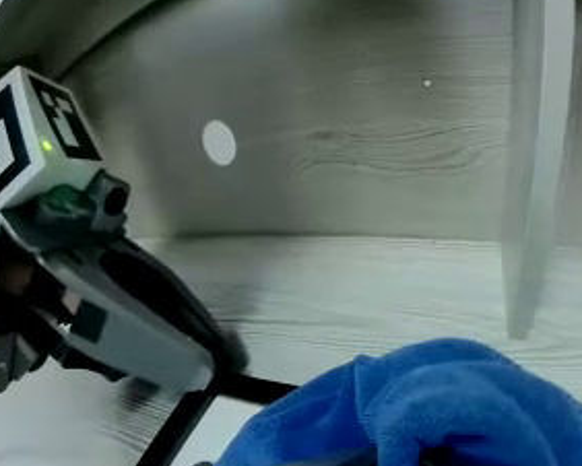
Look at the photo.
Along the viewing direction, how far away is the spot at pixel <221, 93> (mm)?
335
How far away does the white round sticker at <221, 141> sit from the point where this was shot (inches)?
14.3
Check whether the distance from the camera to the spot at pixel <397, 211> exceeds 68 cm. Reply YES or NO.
NO
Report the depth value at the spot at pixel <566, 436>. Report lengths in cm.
6.0
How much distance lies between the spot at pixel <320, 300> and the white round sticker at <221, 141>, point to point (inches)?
8.7
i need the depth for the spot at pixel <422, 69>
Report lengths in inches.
8.8
